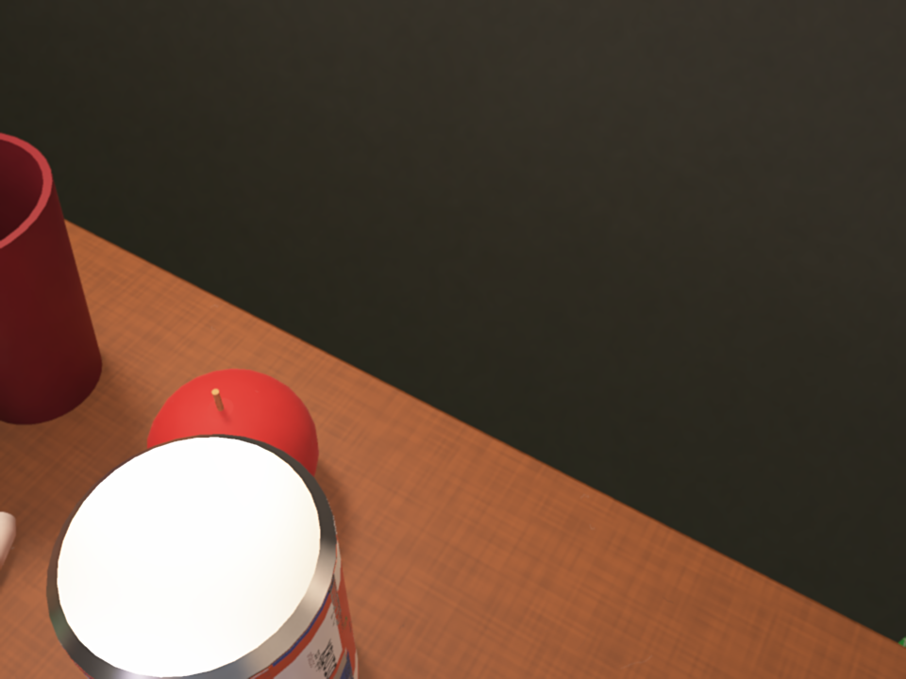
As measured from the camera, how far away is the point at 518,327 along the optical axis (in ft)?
2.908

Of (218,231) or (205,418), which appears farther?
(218,231)

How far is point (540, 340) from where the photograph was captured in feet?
2.896

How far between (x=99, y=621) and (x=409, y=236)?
68.7 centimetres

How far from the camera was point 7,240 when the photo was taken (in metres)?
0.300

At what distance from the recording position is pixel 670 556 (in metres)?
0.348

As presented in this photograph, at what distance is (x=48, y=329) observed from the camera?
1.118ft

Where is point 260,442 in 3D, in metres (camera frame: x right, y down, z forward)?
(-0.055, 0.029, 0.251)

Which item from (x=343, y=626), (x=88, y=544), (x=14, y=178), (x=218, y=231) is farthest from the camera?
(x=218, y=231)

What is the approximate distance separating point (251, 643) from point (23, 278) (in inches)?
6.87

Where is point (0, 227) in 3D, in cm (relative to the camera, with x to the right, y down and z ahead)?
(-18.7, -4.6, 36.5)

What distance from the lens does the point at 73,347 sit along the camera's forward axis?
36.1 centimetres

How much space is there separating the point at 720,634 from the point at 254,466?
192 millimetres

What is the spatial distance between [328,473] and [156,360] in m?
0.102

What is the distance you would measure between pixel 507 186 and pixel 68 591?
59.2 cm

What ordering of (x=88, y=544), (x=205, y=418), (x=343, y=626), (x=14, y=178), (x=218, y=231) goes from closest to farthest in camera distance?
(x=88, y=544)
(x=343, y=626)
(x=205, y=418)
(x=14, y=178)
(x=218, y=231)

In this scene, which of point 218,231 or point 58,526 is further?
point 218,231

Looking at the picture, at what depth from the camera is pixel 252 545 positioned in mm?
228

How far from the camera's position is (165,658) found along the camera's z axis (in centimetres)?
20.9

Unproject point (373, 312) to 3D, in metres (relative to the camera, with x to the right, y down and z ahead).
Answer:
(-0.091, -0.031, 1.010)

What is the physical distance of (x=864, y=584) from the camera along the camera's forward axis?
0.876m

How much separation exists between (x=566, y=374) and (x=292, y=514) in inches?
26.88
